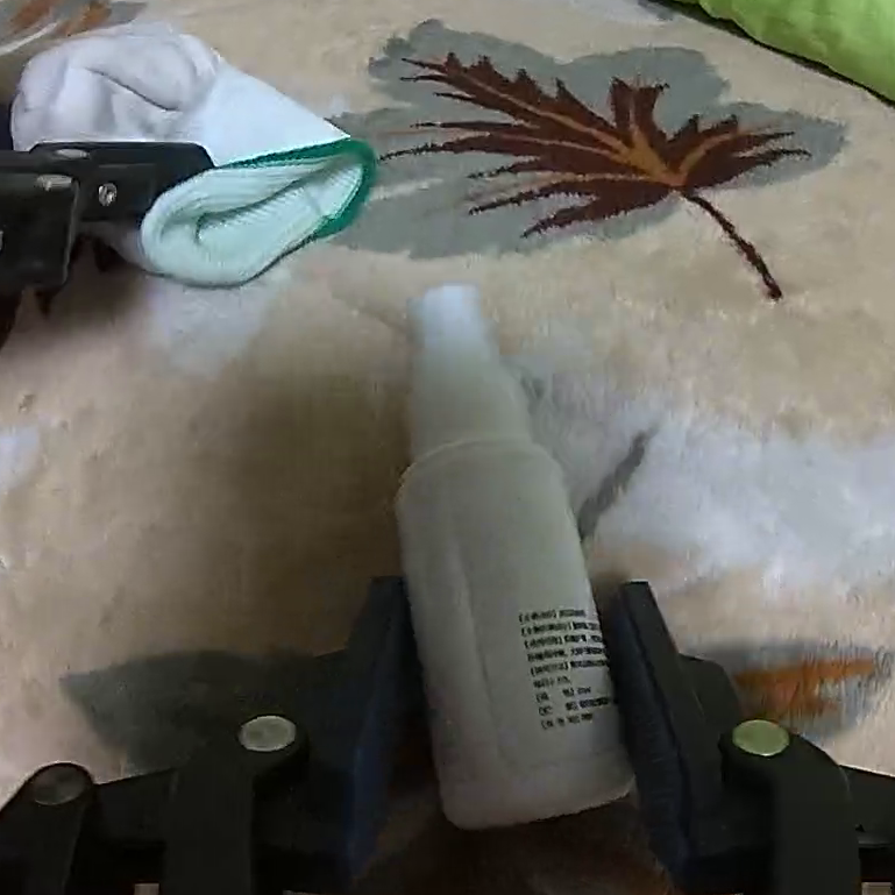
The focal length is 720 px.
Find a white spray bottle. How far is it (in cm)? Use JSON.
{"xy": [508, 637], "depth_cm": 10.1}
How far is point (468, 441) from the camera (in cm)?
12.0
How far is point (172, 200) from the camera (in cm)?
14.2
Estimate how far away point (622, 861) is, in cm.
10.4
